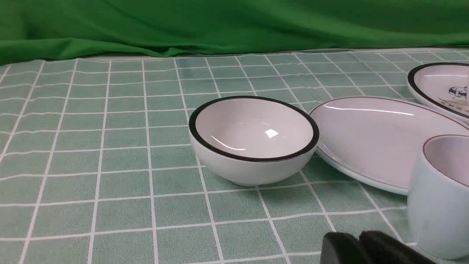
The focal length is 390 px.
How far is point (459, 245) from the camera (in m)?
0.27
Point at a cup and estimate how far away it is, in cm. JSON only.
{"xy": [443, 196], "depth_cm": 25.6}
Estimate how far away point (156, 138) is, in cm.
41.6
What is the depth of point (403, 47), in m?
0.67
